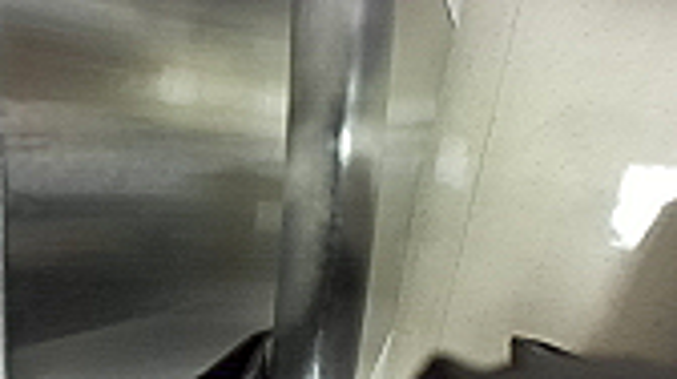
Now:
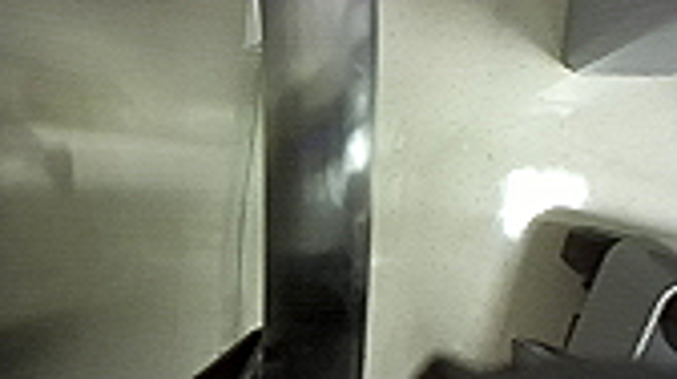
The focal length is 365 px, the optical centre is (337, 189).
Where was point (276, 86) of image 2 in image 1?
moved
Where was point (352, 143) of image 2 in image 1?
moved
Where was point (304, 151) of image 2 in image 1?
moved
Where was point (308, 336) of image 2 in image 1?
moved
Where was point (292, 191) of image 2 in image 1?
moved
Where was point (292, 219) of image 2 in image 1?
moved
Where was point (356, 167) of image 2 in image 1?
moved
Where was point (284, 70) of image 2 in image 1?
moved
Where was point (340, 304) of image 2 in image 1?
moved
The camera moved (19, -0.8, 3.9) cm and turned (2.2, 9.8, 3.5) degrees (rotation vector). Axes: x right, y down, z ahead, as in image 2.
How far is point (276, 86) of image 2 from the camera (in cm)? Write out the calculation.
Match in image 1: it moved, so can't triangulate
Depth by eye ≈ 12.0 cm
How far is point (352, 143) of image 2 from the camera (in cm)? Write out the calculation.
Match in image 1: it moved, so can't triangulate
Depth by eye ≈ 12.0 cm
